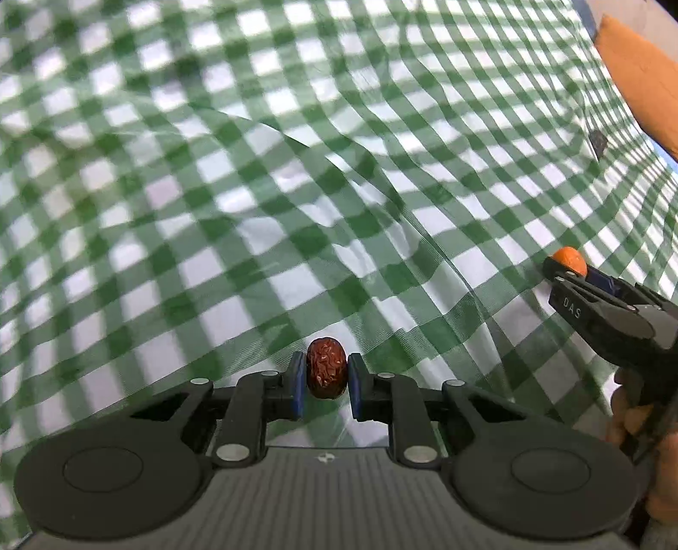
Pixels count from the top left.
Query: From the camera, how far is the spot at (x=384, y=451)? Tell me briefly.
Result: Close to 6.0 cm.
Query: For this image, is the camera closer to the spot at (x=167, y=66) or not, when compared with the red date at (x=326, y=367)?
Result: No.
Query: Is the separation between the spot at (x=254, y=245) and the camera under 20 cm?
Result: No.
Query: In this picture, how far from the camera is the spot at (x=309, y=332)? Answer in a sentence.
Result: The spot at (x=309, y=332) sits about 22.3 cm away.
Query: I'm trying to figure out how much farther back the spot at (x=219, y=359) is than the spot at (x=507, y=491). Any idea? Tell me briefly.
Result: Around 16.6 cm deeper.
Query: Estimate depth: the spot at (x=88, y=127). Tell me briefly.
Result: Approximately 22.9 cm.
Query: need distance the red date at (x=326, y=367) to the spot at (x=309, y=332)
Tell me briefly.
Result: Looks like 9.2 cm.
